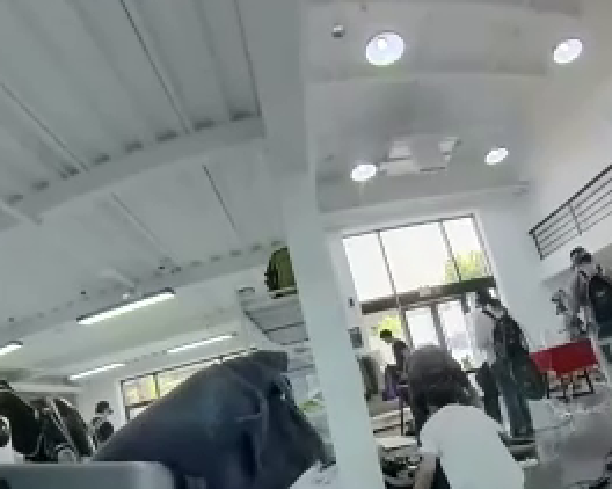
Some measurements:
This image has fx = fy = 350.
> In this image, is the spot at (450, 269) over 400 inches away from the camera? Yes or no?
No.
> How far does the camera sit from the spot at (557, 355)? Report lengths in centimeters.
It's about 347.2 centimeters away.
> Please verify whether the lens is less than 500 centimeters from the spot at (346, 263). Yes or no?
No.
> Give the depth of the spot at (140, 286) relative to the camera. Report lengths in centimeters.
The depth is 395.4 centimeters.
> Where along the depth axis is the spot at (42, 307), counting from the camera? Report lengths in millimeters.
3741 millimeters, roughly.
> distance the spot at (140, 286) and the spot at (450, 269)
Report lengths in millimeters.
Roughly 6286 millimeters in a straight line.
